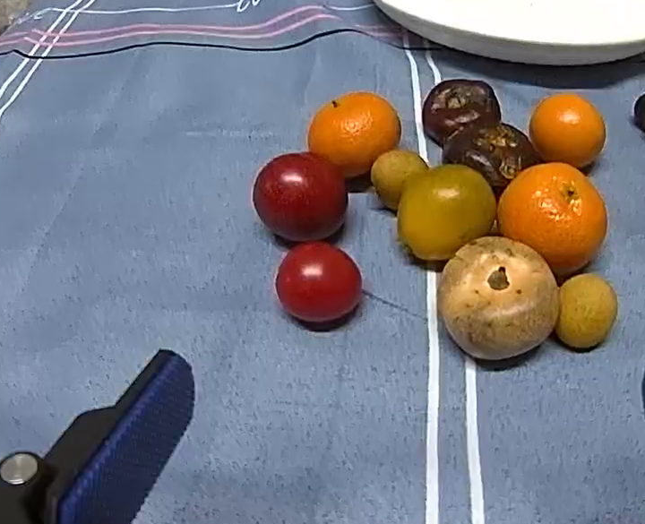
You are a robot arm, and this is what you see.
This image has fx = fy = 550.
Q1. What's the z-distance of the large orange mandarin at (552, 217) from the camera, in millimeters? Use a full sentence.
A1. From where the picture was taken, the large orange mandarin at (552, 217) is about 195 millimeters away.

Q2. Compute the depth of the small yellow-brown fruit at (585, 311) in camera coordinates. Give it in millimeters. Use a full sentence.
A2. The small yellow-brown fruit at (585, 311) has a depth from the camera of 182 millimeters.

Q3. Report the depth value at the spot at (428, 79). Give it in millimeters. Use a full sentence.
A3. The spot at (428, 79) lies at roughly 307 millimeters from the camera.

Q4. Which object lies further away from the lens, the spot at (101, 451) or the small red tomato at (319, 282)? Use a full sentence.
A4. Ranking the spot at (101, 451) and the small red tomato at (319, 282) by depth, the farther comes out as the small red tomato at (319, 282).

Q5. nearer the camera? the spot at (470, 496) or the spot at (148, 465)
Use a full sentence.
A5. When the spot at (470, 496) and the spot at (148, 465) are compared by distance to the camera, the closer is the spot at (148, 465).

